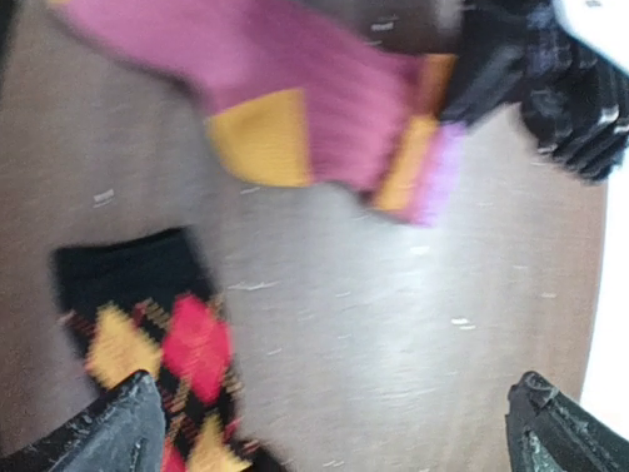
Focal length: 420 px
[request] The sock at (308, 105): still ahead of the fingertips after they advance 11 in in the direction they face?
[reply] no
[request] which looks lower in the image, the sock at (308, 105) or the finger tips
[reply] the finger tips
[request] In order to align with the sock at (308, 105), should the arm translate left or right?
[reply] left
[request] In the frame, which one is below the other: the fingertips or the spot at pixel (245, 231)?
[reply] the fingertips
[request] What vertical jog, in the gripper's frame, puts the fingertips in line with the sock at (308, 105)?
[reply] up: 1.5 in
